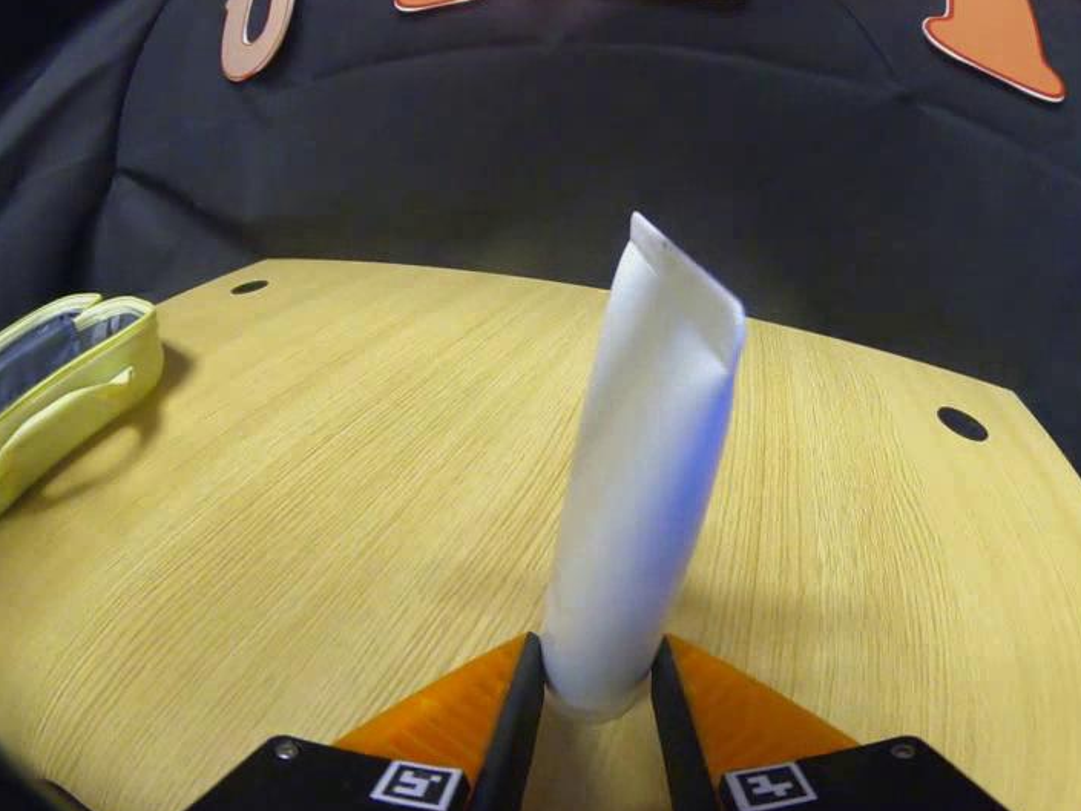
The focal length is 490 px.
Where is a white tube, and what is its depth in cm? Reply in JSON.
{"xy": [670, 336], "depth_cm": 8.9}
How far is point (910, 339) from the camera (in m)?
0.426
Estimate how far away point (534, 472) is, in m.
0.259
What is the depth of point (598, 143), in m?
0.375
